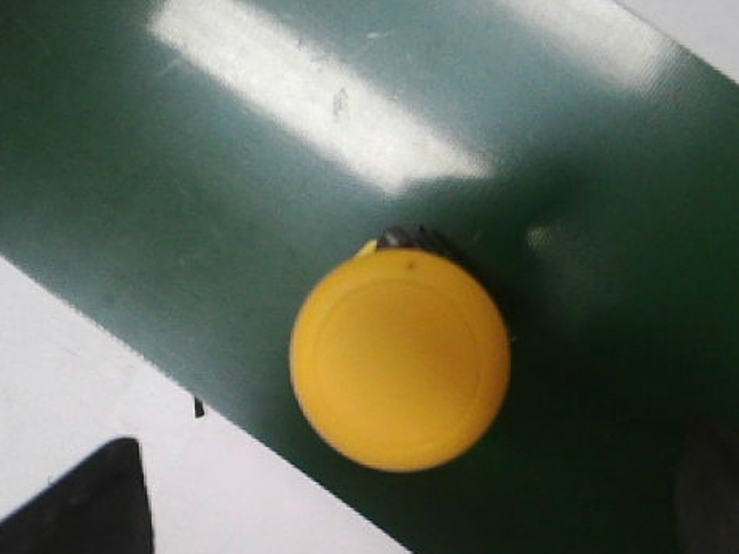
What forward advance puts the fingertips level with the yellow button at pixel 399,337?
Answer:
0.3 in
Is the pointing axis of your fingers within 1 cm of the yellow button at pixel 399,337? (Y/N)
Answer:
N
